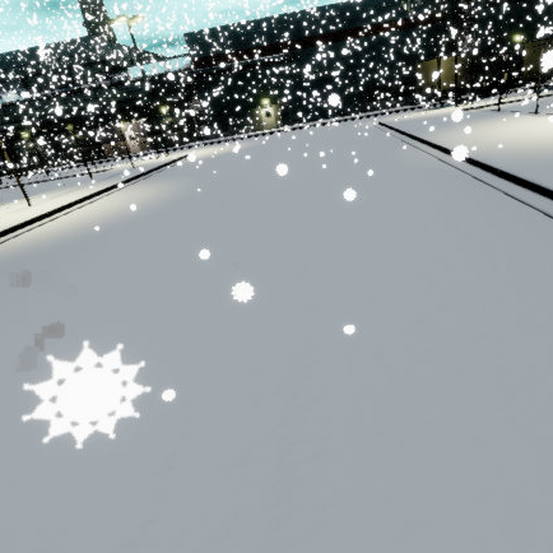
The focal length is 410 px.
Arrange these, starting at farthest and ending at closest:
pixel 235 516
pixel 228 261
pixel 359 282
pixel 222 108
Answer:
1. pixel 222 108
2. pixel 228 261
3. pixel 359 282
4. pixel 235 516

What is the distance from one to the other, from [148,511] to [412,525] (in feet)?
6.19

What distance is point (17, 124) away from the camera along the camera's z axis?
54.5 metres

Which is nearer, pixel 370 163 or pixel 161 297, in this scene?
pixel 161 297

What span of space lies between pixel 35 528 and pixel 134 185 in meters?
21.8

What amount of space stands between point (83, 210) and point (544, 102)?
88.9 ft

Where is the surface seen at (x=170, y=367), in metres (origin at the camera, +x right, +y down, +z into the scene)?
(-1.22, 1.08, 4.80)

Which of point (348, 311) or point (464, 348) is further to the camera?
point (348, 311)

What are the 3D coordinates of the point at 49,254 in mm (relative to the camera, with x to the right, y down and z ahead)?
(-5957, -518, 11492)

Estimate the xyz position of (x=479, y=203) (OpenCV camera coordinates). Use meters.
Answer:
(4.37, -1.54, 8.54)

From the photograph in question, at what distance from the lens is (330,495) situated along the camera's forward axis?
107 inches

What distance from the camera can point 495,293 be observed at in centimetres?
486

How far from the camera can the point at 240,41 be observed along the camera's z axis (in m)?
48.7

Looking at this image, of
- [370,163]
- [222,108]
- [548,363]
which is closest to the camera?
[548,363]

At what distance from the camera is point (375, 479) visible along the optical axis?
2746 mm

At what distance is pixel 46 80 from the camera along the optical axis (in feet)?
181

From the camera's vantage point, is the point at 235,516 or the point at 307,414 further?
the point at 307,414

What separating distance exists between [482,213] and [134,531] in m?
7.77

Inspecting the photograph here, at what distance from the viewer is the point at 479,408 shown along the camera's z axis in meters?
3.16

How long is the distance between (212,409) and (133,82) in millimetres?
55027

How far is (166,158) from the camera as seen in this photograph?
3410 cm

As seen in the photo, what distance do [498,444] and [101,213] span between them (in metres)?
16.1

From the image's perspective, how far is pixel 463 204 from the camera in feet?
28.4
